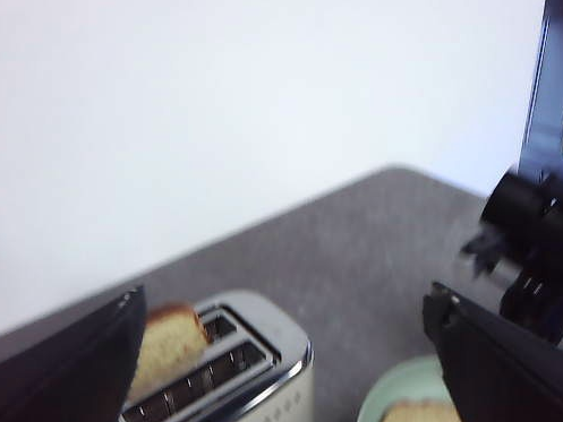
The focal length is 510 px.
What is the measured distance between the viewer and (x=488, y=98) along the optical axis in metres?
1.412

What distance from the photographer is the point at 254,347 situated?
52.5cm

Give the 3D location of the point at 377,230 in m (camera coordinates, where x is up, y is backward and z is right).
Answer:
(-0.038, -1.027, 0.193)

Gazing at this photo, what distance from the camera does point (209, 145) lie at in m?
0.938

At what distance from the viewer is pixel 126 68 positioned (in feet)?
2.600

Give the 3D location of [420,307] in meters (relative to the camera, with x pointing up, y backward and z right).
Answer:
(-0.154, -0.828, 0.223)

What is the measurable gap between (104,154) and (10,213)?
6.33 inches

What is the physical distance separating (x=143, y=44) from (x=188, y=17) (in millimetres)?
87

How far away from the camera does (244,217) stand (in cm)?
105.8

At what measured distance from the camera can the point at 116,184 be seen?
859 millimetres

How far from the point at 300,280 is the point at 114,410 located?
0.800m

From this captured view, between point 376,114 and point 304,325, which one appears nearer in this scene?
point 304,325

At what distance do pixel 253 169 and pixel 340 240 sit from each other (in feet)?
0.732

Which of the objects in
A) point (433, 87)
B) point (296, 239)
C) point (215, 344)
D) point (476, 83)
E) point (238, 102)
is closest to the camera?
point (215, 344)

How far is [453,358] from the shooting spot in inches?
4.58

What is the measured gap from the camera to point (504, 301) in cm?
56.3

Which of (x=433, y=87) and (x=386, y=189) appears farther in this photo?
(x=433, y=87)

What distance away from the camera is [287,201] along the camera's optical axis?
111.3 centimetres

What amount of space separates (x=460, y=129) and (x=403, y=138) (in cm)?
22.6

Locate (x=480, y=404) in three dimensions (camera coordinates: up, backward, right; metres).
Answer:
(-0.039, -0.105, 0.040)

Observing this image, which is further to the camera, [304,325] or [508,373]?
[304,325]

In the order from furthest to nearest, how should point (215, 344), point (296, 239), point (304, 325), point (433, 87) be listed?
point (433, 87) → point (296, 239) → point (304, 325) → point (215, 344)

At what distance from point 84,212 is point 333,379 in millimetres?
473
